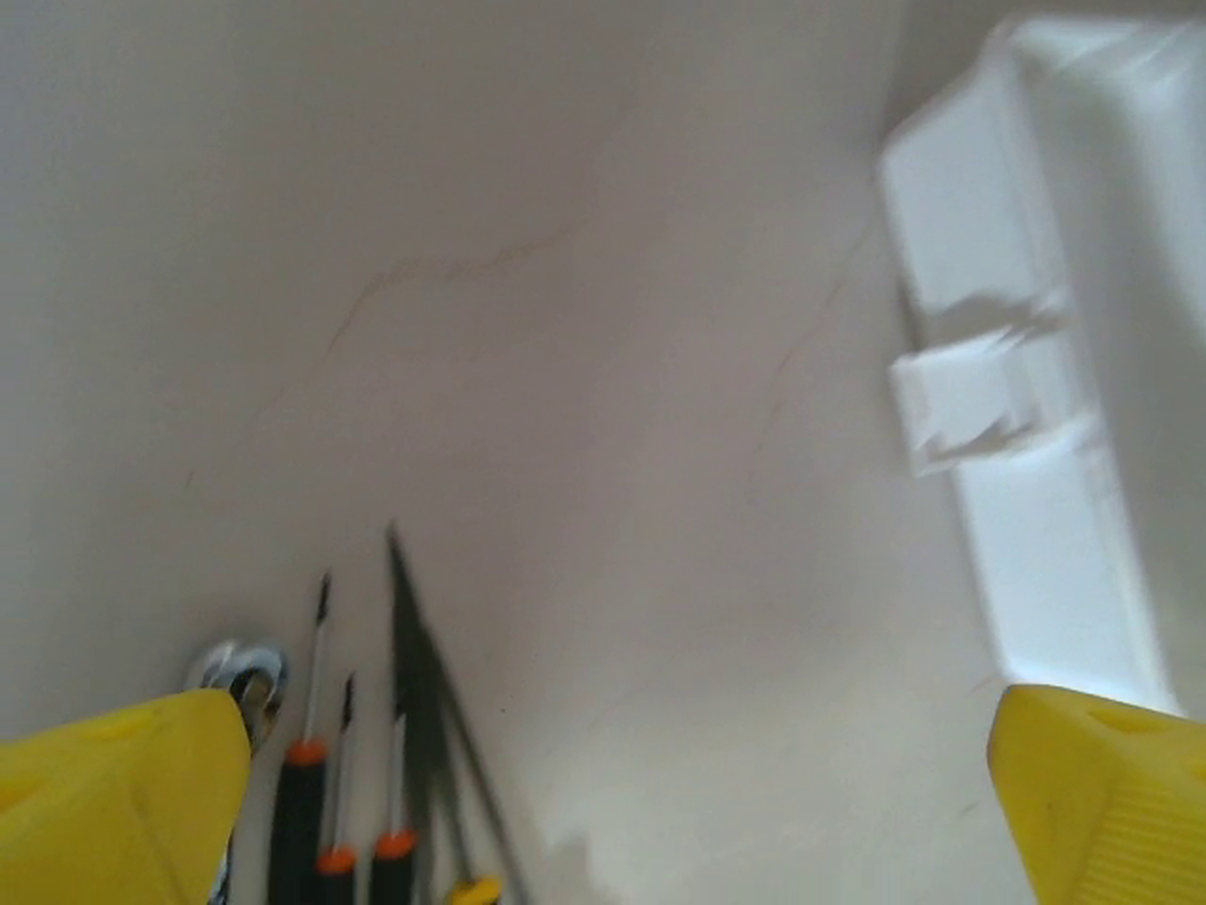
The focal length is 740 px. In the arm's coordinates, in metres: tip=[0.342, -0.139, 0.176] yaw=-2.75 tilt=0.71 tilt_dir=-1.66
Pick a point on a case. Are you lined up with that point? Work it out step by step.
Case: pixel (1044, 376)
Going straight down, the gripper lands at: (438, 636)
Gap right in the picture ~ 0.209 m
Gap up in the picture ~ 0.089 m
Picture right, in the arm's axes = (cos(yaw), sin(yaw)) = (cos(-2.75), sin(-2.75)) = (-0.924, -0.382)
Picture up, in the arm's axes = (-sin(yaw), cos(yaw)) = (0.382, -0.924)
Move = gap right * picture right + gap up * picture up = 0.209 * (-0.924, -0.382) + 0.089 * (0.382, -0.924) = (-0.159, -0.162) m
New position = tip + move = (0.342, -0.139) + (-0.159, -0.162) = (0.183, -0.301) m
Length of the move = sqrt((-0.159)**2 + (-0.162)**2) = 0.227 m
Lined up (within 0.02 m)? 0.227 >= 0.02, so no
